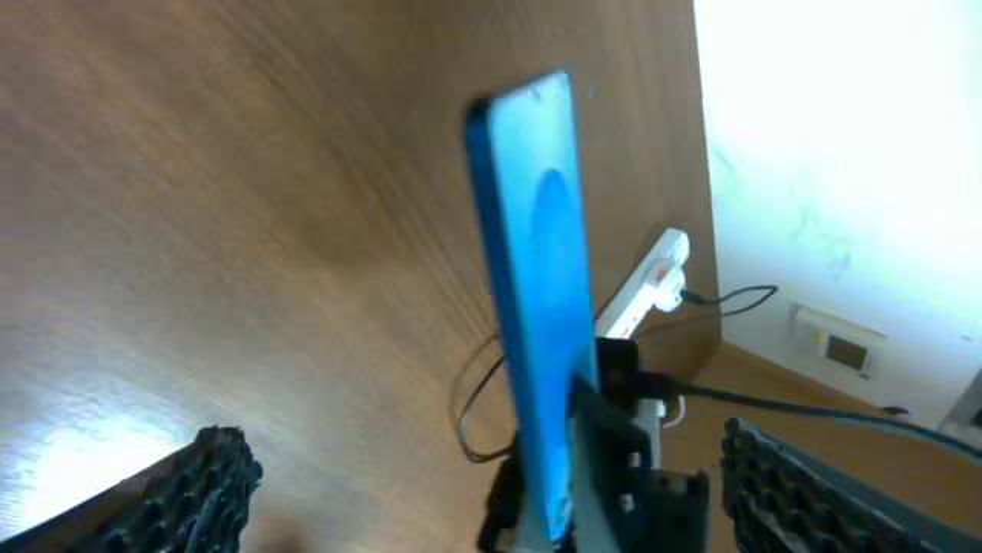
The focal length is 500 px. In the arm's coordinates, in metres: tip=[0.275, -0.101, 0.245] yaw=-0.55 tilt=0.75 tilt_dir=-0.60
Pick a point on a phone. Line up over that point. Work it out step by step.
Phone: pixel (519, 128)
Going straight down, the gripper lands at: (159, 169)
Gap right in the picture ≈ 0.051 m
Gap up in the picture ≈ 0.047 m
Picture right, in the arm's axes = (cos(yaw), sin(yaw)) = (cos(-0.55), sin(-0.55)) = (0.853, -0.523)
Picture up, in the arm's axes = (-sin(yaw), cos(yaw)) = (0.523, 0.853)
Move = gap right × picture right + gap up × picture up = 0.051 × (0.853, -0.523) + 0.047 × (0.523, 0.853) = (0.068, 0.013) m
New position = tip + move = (0.275, -0.101) + (0.068, 0.013) = (0.343, -0.088) m
Distance to move = √(0.068² + 0.013²) = 0.069 m
Lined up already (within 0.02 m)? 0.069 ≥ 0.02, so no
